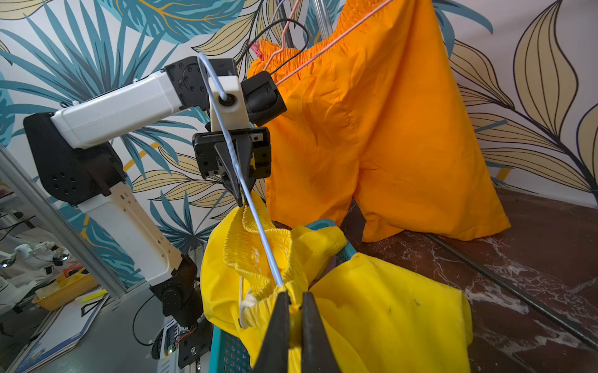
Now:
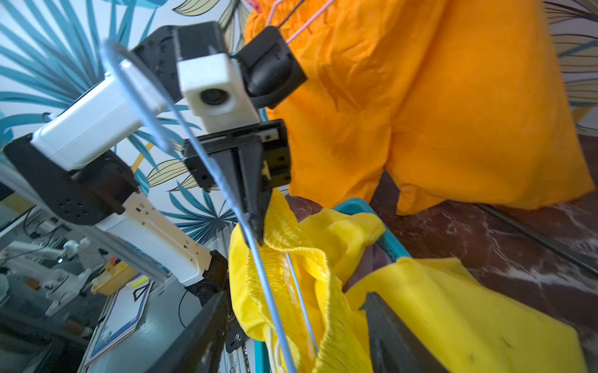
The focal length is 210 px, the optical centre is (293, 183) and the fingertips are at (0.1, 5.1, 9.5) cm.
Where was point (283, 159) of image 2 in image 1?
[265, 156]
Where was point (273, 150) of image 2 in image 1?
[259, 148]
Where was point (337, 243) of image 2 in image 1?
[305, 250]
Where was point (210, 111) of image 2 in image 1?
[222, 109]
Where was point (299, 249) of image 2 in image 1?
[270, 230]
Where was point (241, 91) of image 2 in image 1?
[243, 102]
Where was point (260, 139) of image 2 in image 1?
[251, 138]
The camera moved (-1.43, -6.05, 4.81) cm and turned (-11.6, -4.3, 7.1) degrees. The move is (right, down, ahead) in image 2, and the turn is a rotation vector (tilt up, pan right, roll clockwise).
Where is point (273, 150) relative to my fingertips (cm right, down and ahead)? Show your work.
Match in image 1: (259, 148)
Lens distortion: small
With the camera's turn undone = (259, 148) rotated by (11.6, 4.3, -7.1) degrees = (267, 107)
Parallax in y = 107 - 150 = -43 px
Pixels from centre = 107 - 183 = -76 px
Depth = (focal length * move down - pixels from centre * move ahead) / parallax = (210 * (-6.05) - (-76) * 4.81) / (-43) = (-1270.5 - (-365.56)) / (-43) = -904.94 / (-43) = 21.0 cm
Right of the camera ~ -2.0 cm
Down from the camera ~ -3.1 cm
From the fingertips = (right, down, depth) - fingertips = (-2.0, -3.1, 21.0) - (0.1, 5.1, 9.5) = (-2.1, -8.2, 11.5) cm
Between the fingers? no
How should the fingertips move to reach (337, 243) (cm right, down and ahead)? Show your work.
Match in image 1: (305, 250)
Lens distortion: small
With the camera's turn undone = (305, 250) rotated by (11.6, 4.3, -7.1) degrees = (325, 203)
Parallax in y = 203 - 243 = -40 px
Pixels from centre = 203 - 183 = 20 px
Depth = (focal length * move down - pixels from centre * move ahead) / parallax = (210 * (-6.05) - 20 * 4.81) / (-40) = (-1270.5 - 96.2) / (-40) = -1366.7 / (-40) = 34.2 cm
Right of the camera ~ 7.2 cm
Down from the camera ~ 9.0 cm
From the fingertips = (right, down, depth) - fingertips = (7.2, 9.0, 34.2) - (0.1, 5.1, 9.5) = (7.1, 3.9, 24.7) cm
Between the fingers? no
